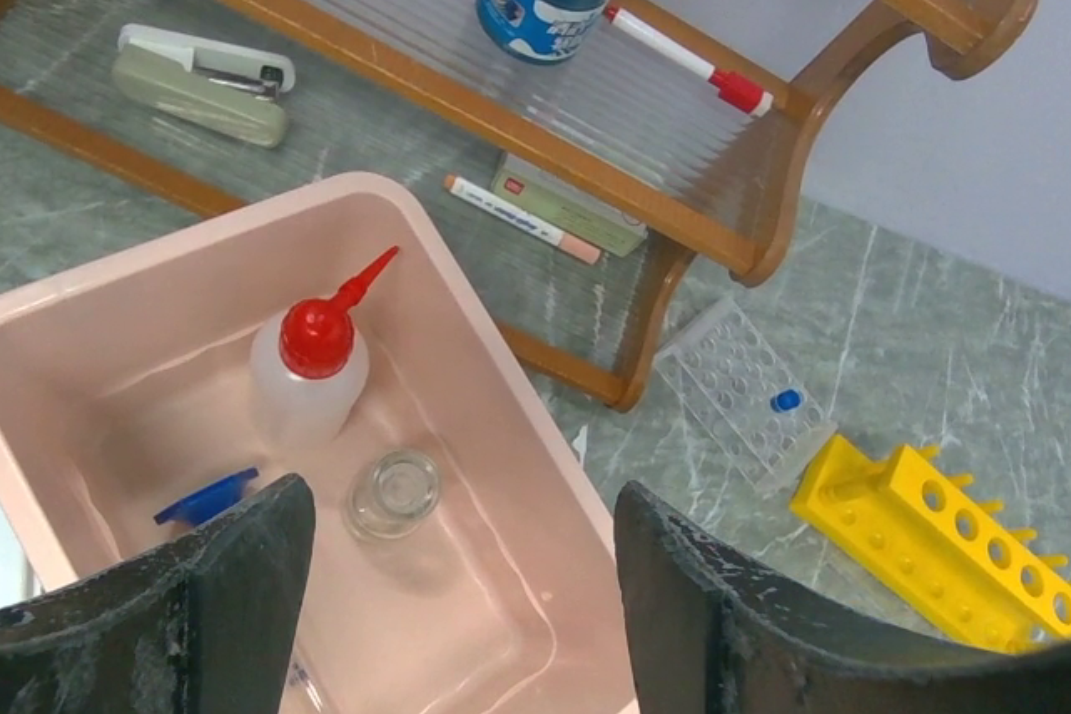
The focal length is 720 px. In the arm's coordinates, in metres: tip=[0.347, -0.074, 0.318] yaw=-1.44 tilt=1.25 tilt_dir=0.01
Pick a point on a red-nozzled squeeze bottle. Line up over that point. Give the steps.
Red-nozzled squeeze bottle: pixel (309, 362)
Spot straight below the gripper: (305, 599)
Gap right in the image ≈ -0.021 m
Gap up in the image ≈ 0.095 m
Image right, in the arm's axes = (cos(yaw), sin(yaw)) = (cos(-1.44), sin(-1.44)) = (0.130, -0.991)
Image up, in the arm's axes = (-sin(yaw), cos(yaw)) = (0.991, 0.130)
Move = gap right · image right + gap up · image up = -0.021 · (0.130, -0.991) + 0.095 · (0.991, 0.130) = (0.091, 0.033) m
New position = tip + move = (0.347, -0.074) + (0.091, 0.033) = (0.438, -0.041) m
Length of the move = √(0.091² + 0.033²) = 0.097 m
Lined up to begin with (within 0.02 m)? 0.097 ≥ 0.02, so no
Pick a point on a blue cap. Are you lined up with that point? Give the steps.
Blue cap: pixel (787, 400)
Spot straight below the gripper: (305, 599)
Gap right in the image ≈ 0.292 m
Gap up in the image ≈ 0.133 m
Image right, in the arm's axes = (cos(yaw), sin(yaw)) = (cos(-1.44), sin(-1.44)) = (0.130, -0.991)
Image up, in the arm's axes = (-sin(yaw), cos(yaw)) = (0.991, 0.130)
Move = gap right · image right + gap up · image up = 0.292 · (0.130, -0.991) + 0.133 · (0.991, 0.130) = (0.170, -0.272) m
New position = tip + move = (0.347, -0.074) + (0.170, -0.272) = (0.517, -0.346) m
Length of the move = √(0.170² + (-0.272)²) = 0.321 m
Lined up (within 0.02 m)? 0.321 ≥ 0.02, so no
